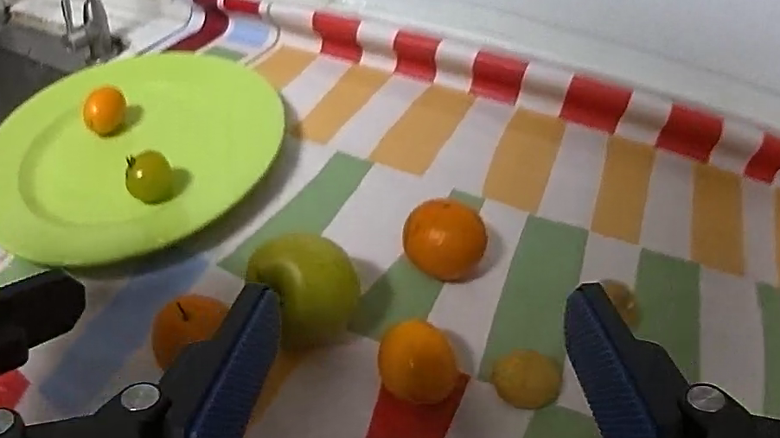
**Question:** Pretend the robot grabs the lime-green plate at (51, 198) and brings it to the smooth orange at (445, 237). Does the gripper carry it left or right in the frame?
A. right B. left
**Answer:** A

**Question:** Does the smooth orange at (445, 237) stay within the width that fits between gripper fingers opened to 8.3 centimeters?
A. Yes B. No
**Answer:** A

